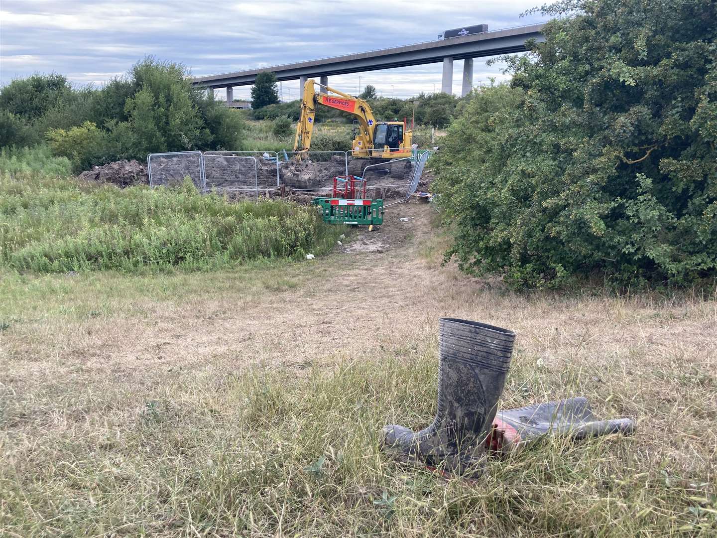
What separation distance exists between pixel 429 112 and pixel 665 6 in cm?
4388

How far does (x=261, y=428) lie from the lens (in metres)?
3.47

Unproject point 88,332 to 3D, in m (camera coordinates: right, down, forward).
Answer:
(-3.41, 0.80, 6.64)

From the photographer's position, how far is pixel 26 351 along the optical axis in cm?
573

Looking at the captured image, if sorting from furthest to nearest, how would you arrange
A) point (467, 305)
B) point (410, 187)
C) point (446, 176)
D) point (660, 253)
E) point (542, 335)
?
point (410, 187) → point (446, 176) → point (467, 305) → point (660, 253) → point (542, 335)

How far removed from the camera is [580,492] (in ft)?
8.78

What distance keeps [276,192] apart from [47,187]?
7.61 meters

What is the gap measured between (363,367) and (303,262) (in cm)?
892

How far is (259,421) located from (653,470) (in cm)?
240

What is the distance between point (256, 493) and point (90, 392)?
7.09 ft

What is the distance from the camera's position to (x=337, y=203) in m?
16.4

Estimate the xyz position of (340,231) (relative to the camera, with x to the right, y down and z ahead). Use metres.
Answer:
(-0.55, -1.14, 15.96)

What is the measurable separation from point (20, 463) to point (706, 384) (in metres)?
4.61

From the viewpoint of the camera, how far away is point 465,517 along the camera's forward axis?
2.68 m

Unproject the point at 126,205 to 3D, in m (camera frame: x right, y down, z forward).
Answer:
(-6.35, -1.73, 14.39)

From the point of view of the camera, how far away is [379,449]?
3.18 m

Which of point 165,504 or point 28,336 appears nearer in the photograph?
point 165,504

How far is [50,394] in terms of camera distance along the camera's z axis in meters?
4.34

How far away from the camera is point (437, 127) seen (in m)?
48.4

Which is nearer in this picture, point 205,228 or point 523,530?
point 523,530

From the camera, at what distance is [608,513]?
2.52m

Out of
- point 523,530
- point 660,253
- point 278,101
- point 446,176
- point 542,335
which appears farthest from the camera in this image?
point 278,101
